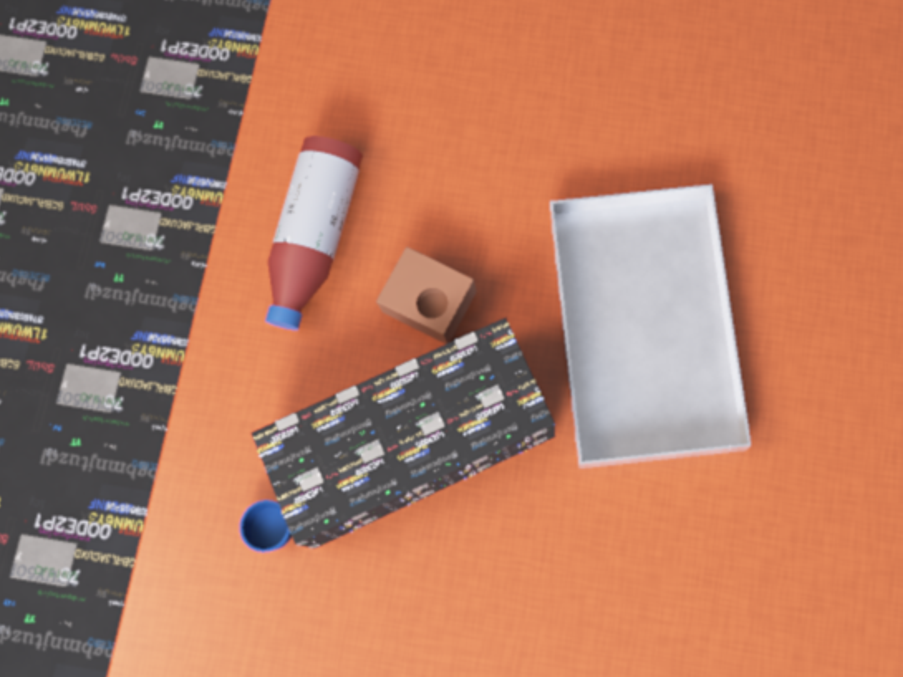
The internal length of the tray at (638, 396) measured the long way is 9.0 in.
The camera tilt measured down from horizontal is 78°.
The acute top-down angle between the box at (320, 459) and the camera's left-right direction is 24°.
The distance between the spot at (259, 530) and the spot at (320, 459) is 4.5 in.
